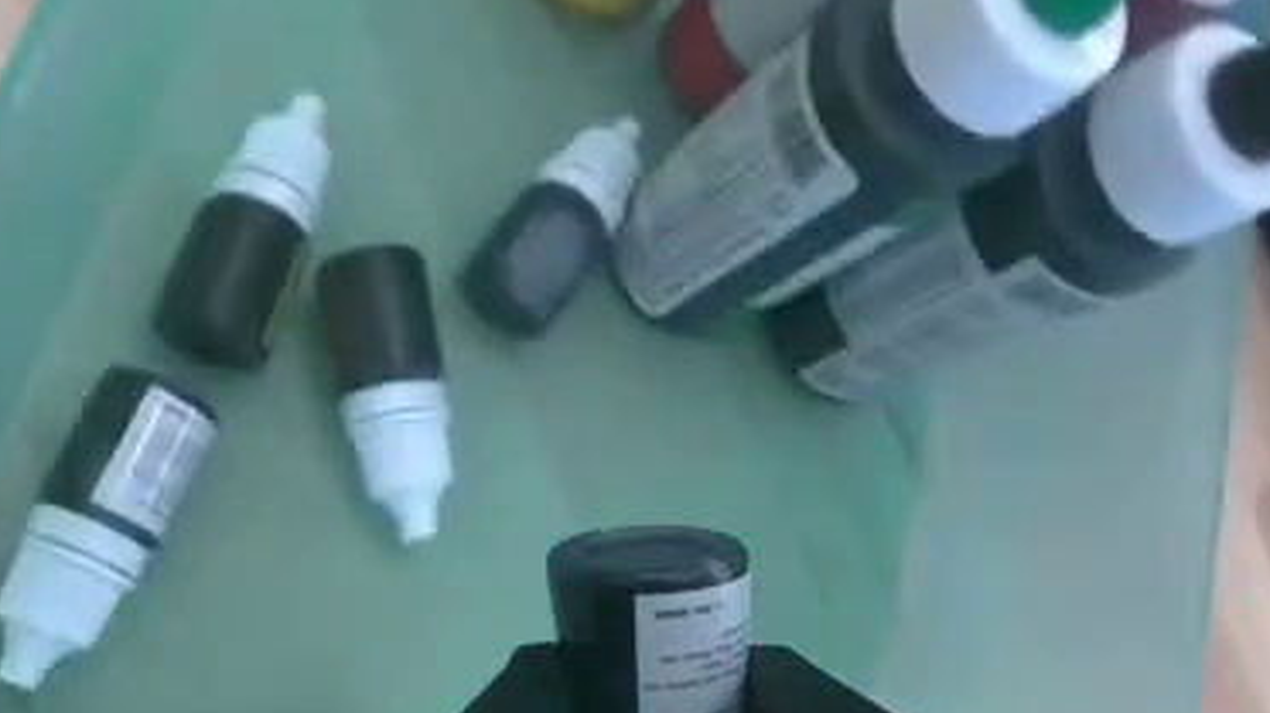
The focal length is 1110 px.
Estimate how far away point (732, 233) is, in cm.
18.5
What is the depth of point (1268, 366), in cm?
29.5
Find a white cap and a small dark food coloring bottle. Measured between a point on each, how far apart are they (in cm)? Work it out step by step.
White cap: at (80, 561), depth ~ 15.9 cm
Small dark food coloring bottle: at (141, 438), depth ~ 16.3 cm
Offset in the image plane ~ 1.9 cm
Depth offset = 16.3 - 15.9 = 0.4 cm
Straight-line distance = sqrt(offset in the image plane**2 + depth offset**2) = sqrt(1.9**2 + 0.4**2) = 1.9 cm
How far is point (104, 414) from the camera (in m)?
0.163
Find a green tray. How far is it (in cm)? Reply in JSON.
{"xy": [974, 523], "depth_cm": 22.6}
